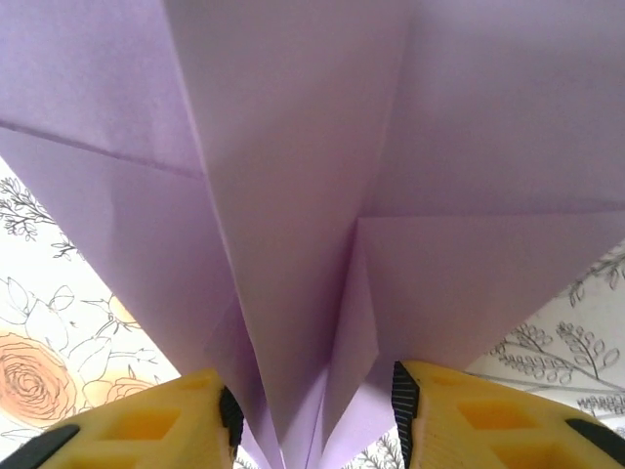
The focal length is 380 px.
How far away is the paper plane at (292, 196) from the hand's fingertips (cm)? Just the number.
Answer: 4.9
